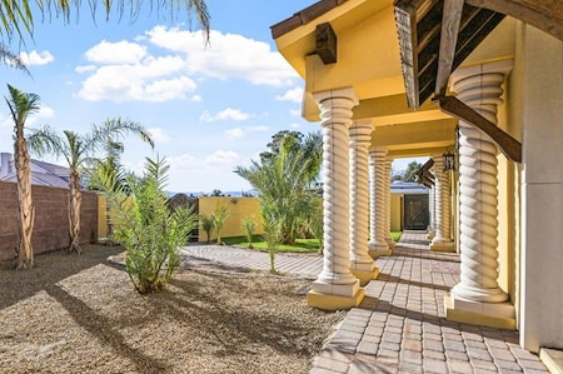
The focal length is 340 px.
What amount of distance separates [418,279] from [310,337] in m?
3.48

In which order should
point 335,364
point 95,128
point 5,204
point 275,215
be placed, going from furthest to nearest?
point 275,215 > point 95,128 > point 5,204 > point 335,364

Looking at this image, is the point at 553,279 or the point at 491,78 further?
the point at 491,78

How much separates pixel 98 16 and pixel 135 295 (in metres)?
3.97

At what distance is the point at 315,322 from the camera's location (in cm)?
423

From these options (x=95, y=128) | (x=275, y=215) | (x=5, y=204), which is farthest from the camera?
(x=275, y=215)

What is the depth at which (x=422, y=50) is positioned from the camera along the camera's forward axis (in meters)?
2.98

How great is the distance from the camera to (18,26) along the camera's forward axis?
2887 millimetres

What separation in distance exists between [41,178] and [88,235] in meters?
8.95

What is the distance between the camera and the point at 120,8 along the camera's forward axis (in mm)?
3043

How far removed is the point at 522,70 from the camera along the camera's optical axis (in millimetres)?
3666

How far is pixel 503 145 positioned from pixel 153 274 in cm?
487

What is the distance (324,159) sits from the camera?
5008 millimetres

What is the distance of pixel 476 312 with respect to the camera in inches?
163

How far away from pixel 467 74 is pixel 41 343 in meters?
5.64

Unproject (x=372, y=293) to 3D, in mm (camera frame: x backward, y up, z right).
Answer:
(-5458, -1674, 1378)

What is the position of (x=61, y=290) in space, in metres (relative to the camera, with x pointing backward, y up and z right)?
(-5.27, -1.75, -3.71)

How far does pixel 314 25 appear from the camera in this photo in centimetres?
437

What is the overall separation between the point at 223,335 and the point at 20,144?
689 cm

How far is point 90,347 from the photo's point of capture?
3.18 metres

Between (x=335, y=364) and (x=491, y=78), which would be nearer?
(x=335, y=364)

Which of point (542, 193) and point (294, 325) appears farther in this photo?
point (294, 325)

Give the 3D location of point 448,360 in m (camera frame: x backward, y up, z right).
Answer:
(-3.18, -1.56, 1.46)
